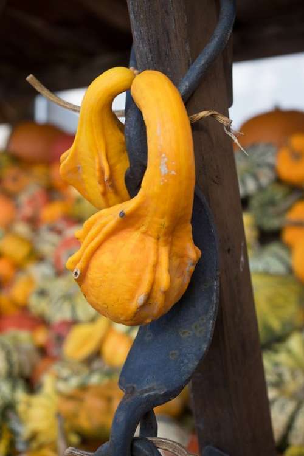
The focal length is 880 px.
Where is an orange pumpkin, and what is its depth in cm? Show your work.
Pixel: (33, 141)
Edges: (7, 145), (64, 134)
Apparent size = √((64 - 7)² + (145 - 134)²) = 58 px
True size ≈ 18.4 cm
Distance = focal length × true size / apparent size = 880 × 18.4 / 58 = 279.2 cm
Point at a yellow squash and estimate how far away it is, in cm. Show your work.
Pixel: (145, 224)
Edges: (121, 322), (174, 87)
Apparent size = √((174 - 121)² + (322 - 87)²) = 241 px
True size ≈ 20.9 cm
Distance = focal length × true size / apparent size = 880 × 20.9 / 241 = 76.3 cm
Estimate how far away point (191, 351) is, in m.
0.823
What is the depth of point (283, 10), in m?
2.161
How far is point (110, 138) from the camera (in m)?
0.814
